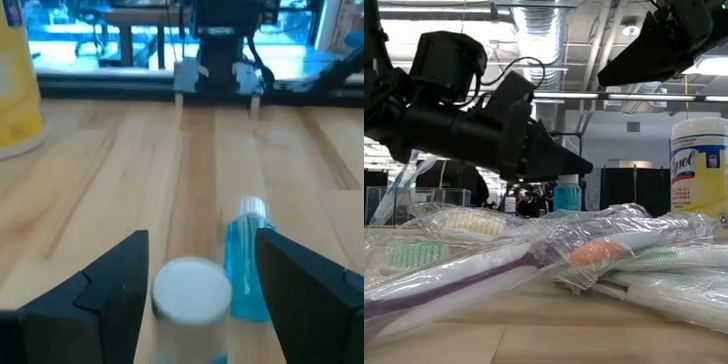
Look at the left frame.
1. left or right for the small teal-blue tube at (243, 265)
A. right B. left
A
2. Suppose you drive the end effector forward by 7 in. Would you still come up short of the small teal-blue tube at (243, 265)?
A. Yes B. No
B
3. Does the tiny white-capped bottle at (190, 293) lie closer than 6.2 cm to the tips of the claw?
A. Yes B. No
A
